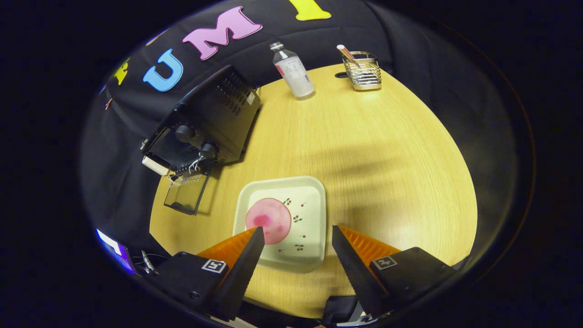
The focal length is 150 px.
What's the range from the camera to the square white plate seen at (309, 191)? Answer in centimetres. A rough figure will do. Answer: 23 centimeters
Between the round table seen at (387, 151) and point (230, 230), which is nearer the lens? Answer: The round table seen at (387, 151)
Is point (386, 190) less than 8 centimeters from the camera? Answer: No
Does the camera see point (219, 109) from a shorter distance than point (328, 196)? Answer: No
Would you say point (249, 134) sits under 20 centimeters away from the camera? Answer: No
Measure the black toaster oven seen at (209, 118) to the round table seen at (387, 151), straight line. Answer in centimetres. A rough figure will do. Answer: 32 centimeters
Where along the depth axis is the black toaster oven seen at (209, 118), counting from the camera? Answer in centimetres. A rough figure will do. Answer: 23 centimeters
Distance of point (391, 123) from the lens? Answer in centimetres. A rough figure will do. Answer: 22 centimeters
